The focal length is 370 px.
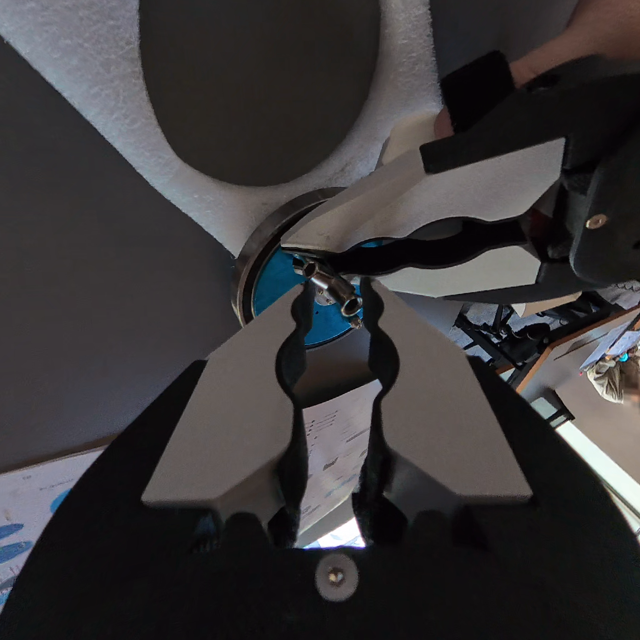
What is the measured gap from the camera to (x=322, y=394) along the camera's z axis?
1.017 feet

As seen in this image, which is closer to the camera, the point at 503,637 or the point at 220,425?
the point at 503,637

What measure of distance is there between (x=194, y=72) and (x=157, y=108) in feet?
0.057

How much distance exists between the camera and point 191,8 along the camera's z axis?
11.8cm

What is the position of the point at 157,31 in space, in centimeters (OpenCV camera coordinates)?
(-5.0, -9.0, 11.8)

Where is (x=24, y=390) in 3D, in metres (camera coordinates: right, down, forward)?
(-0.133, 0.032, 0.178)

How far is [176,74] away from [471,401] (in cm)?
13.7

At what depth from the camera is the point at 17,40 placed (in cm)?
10.1

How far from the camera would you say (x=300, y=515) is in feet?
1.380

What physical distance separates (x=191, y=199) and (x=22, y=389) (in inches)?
4.63

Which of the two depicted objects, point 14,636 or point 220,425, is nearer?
point 14,636

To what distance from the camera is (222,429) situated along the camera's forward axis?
7.8cm

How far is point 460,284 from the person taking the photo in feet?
0.506

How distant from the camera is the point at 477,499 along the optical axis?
0.203ft

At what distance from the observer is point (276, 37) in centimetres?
13.3

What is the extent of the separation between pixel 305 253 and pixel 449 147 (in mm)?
65

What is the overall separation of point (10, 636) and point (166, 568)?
20 mm

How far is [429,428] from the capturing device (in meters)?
0.075

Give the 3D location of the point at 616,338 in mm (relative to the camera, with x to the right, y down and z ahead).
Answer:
(2412, 149, 2843)

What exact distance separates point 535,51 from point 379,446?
5.79 inches
